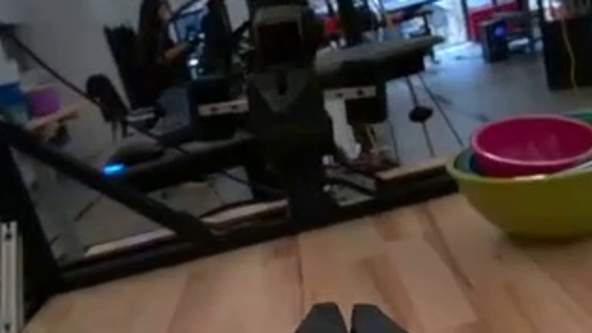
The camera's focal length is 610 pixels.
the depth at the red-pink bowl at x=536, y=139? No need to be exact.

Somewhere near 603 mm.

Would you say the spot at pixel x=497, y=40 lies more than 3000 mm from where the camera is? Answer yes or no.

yes

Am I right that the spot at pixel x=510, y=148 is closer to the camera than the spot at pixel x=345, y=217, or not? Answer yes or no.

yes

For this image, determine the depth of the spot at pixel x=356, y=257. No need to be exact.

633 mm, roughly.

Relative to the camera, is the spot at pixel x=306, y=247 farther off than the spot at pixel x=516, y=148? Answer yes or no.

yes

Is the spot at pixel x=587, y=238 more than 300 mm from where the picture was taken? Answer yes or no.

yes

